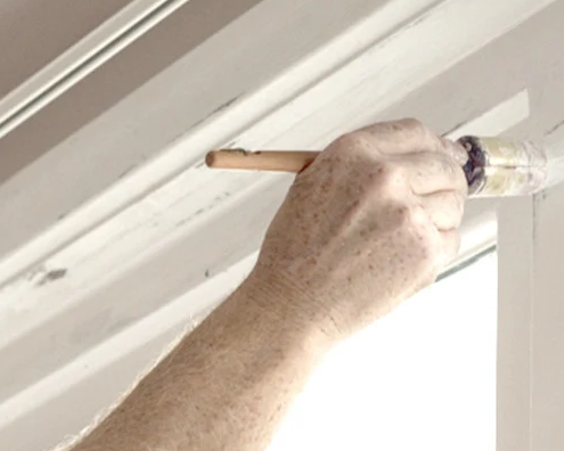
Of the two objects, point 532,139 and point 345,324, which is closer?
point 345,324

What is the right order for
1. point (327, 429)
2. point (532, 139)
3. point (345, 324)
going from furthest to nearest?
point (327, 429), point (532, 139), point (345, 324)

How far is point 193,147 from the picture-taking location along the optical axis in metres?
1.52

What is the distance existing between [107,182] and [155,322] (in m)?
0.15

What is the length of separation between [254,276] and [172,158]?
1.67ft

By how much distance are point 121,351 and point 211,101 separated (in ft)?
0.98

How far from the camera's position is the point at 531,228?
120 cm

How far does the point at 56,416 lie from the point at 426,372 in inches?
19.2

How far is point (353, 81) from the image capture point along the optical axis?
1.43 m

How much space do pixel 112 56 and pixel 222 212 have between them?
0.19 meters

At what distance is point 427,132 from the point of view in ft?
3.55

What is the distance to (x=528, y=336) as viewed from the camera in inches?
45.4

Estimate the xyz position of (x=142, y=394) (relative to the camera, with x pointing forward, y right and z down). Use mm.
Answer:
(1012, -90, 109)

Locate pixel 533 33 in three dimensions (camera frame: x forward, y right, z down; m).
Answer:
(1.30, 0.21, -0.16)

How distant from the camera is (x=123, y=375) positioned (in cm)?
162

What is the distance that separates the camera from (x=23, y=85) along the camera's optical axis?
60.1 inches

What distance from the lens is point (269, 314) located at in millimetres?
1017

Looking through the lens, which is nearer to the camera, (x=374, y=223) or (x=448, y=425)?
(x=374, y=223)

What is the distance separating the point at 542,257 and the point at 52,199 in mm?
674

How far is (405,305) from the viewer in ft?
4.47

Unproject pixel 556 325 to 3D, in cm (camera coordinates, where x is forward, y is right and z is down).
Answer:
(112, 20, 7)

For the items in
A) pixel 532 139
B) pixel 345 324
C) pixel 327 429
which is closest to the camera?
pixel 345 324

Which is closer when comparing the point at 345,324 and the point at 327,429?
the point at 345,324
